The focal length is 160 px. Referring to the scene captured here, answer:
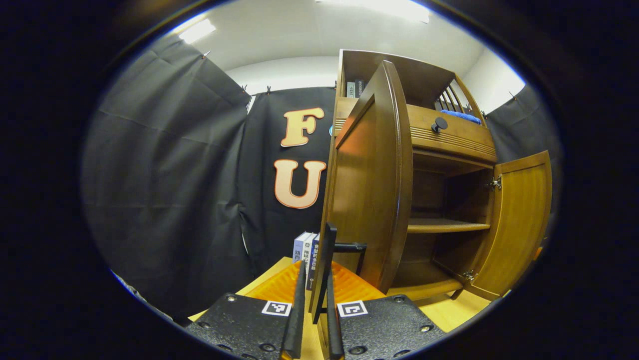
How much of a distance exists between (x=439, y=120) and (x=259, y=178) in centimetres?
93.0

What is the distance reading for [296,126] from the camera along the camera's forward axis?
2.961ft

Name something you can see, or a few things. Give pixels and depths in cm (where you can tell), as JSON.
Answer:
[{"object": "round dark knob", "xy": [439, 124], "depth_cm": 28.0}, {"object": "blue cloth", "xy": [462, 115]}, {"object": "slim dark bar handle", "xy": [326, 260], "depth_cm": 11.0}]

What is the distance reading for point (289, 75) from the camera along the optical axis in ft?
3.651

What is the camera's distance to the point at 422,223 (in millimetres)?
399

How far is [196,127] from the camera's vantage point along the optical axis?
0.593 metres

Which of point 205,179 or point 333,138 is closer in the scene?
point 333,138

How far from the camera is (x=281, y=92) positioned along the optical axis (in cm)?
97.2

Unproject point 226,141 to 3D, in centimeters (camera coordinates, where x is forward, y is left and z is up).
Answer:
(80.1, 54.0, 27.8)

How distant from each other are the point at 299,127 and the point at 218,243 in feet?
2.960

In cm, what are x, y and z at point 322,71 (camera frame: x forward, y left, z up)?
(103.6, -3.7, 106.4)

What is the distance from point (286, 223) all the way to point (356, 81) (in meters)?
0.912

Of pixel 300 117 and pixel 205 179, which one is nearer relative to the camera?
pixel 205 179

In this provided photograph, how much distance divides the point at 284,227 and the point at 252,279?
0.510 m

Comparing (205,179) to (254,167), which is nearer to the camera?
(205,179)

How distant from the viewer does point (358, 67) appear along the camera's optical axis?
0.558 metres

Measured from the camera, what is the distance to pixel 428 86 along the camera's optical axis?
52.7 centimetres

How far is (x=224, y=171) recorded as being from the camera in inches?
31.24
